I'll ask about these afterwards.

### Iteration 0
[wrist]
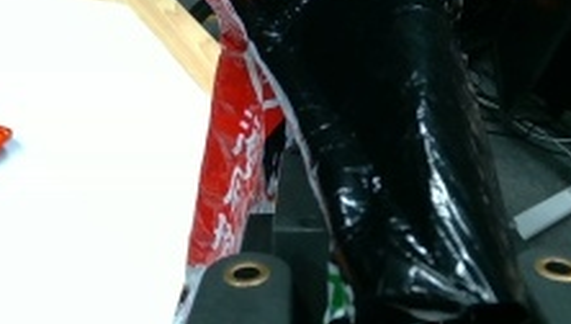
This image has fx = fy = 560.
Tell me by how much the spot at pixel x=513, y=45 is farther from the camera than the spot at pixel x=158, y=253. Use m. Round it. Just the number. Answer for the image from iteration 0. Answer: 1.38
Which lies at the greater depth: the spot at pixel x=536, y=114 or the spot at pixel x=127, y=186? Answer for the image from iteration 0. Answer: spot at pixel x=536, y=114

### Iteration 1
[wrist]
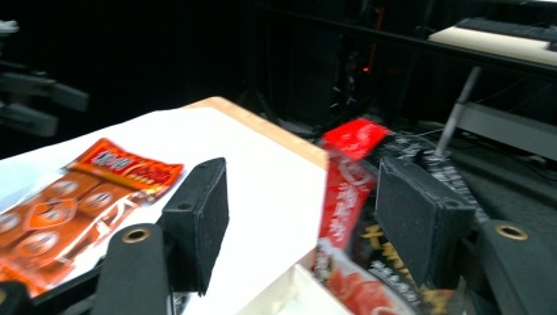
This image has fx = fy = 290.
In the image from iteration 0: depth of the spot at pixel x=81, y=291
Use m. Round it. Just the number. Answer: 0.37
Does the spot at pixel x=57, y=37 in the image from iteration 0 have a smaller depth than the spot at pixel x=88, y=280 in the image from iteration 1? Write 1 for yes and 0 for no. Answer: 0
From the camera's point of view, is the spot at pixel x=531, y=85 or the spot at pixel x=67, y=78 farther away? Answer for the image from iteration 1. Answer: spot at pixel x=531, y=85
